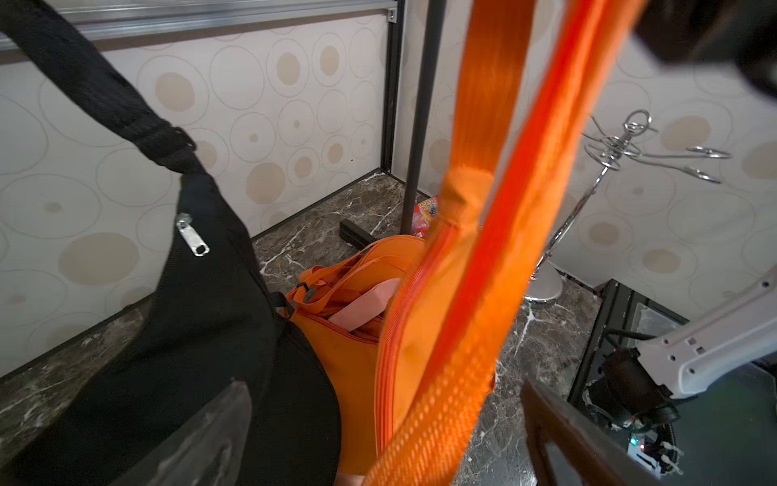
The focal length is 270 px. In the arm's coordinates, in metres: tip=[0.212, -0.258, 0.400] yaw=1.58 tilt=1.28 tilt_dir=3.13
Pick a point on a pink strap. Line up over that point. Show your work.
Pink strap: at (368, 306)
Spot straight below the gripper: below the picture
Gap right in the picture ~ -0.012 m
Gap up in the picture ~ 0.227 m
Picture right, in the arm's axes = (cos(yaw), sin(yaw)) = (cos(1.58), sin(1.58)) = (-0.009, 1.000)
Picture up, in the arm's axes = (-sin(yaw), cos(yaw)) = (-1.000, -0.009)
Move = gap right * picture right + gap up * picture up = -0.012 * (-0.009, 1.000) + 0.227 * (-1.000, -0.009) = (-0.227, -0.014) m
Target = tip + move = (0.212, -0.258) + (-0.227, -0.014) = (-0.015, -0.272) m
Length of the move = sqrt((-0.227)**2 + (-0.014)**2) = 0.227 m
Lined up before the move (within 0.02 m)? 0.227 >= 0.02, so no
